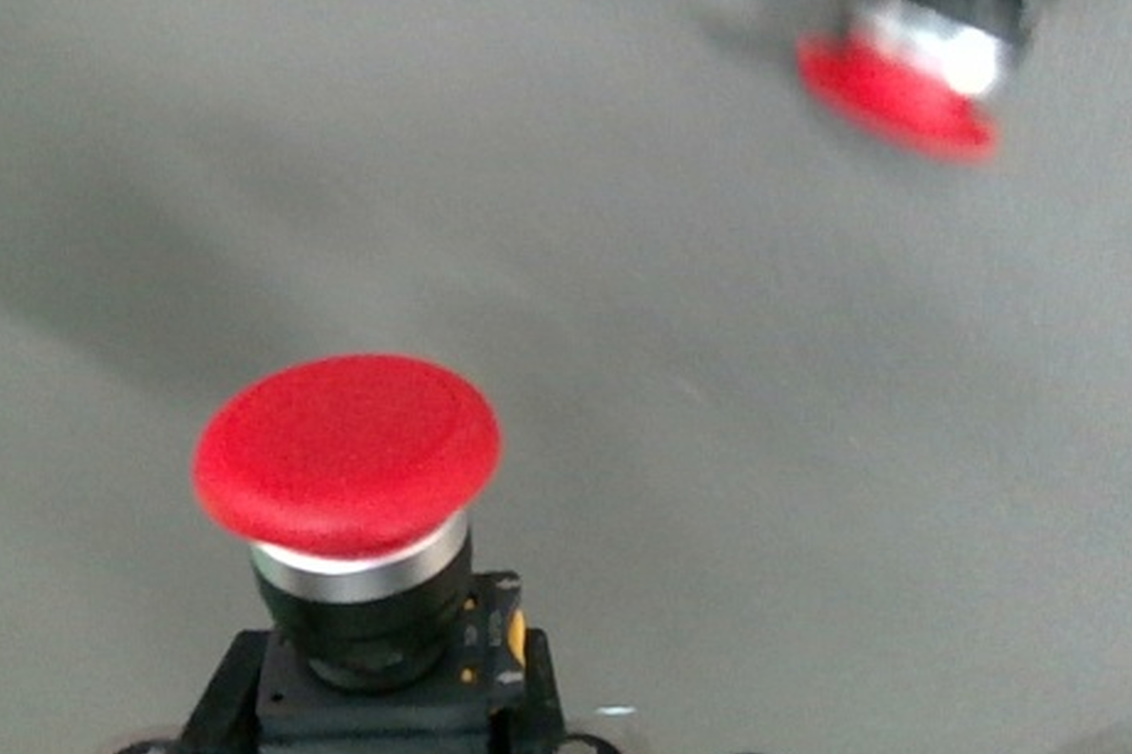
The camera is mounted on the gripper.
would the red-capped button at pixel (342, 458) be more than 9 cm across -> Nope
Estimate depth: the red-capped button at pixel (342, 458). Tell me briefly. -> 11.9 cm.
